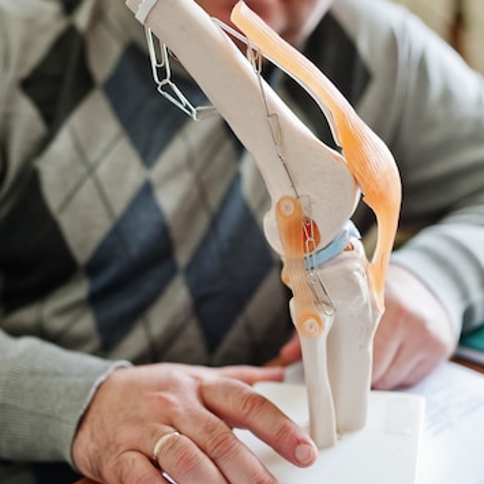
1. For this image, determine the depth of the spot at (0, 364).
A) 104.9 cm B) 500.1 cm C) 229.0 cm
A) 104.9 cm
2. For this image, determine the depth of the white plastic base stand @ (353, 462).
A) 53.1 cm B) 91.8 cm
B) 91.8 cm
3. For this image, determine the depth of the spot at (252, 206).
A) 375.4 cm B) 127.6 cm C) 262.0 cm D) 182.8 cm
B) 127.6 cm
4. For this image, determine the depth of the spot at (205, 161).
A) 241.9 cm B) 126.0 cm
B) 126.0 cm
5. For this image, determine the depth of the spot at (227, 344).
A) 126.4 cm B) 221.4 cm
A) 126.4 cm
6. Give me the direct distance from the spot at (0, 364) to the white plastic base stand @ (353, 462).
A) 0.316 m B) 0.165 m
A) 0.316 m
